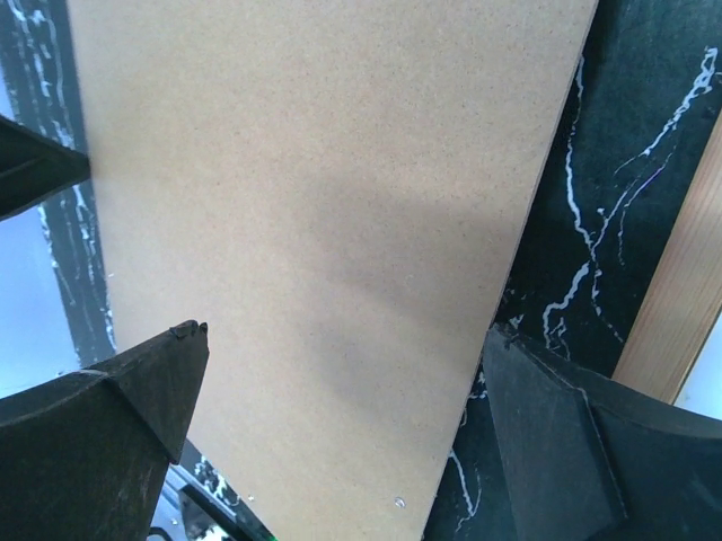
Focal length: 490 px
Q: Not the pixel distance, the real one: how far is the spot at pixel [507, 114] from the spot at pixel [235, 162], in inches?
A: Roughly 6 inches.
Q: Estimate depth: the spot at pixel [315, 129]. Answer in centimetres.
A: Roughly 20 centimetres.
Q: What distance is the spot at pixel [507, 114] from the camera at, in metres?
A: Roughly 0.15 metres.
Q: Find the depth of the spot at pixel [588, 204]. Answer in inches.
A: Roughly 6 inches.
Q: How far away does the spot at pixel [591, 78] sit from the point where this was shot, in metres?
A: Roughly 0.13 metres.
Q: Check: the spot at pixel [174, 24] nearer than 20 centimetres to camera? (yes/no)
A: No.
